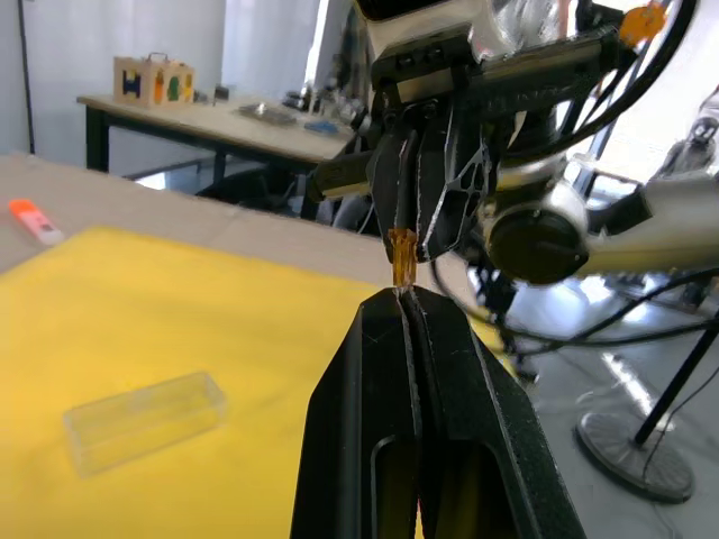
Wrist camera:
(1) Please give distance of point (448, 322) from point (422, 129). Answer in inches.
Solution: About 3.4 inches
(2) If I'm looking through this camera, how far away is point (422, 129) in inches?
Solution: About 5.7 inches
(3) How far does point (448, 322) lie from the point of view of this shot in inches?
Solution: About 3.0 inches
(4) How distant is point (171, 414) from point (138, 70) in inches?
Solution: About 44.2 inches
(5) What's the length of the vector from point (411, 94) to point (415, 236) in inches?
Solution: About 2.8 inches
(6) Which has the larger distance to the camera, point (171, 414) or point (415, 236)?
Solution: Point (171, 414)
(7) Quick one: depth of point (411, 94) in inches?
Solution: About 6.2 inches
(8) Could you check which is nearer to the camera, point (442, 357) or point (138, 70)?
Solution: Point (442, 357)
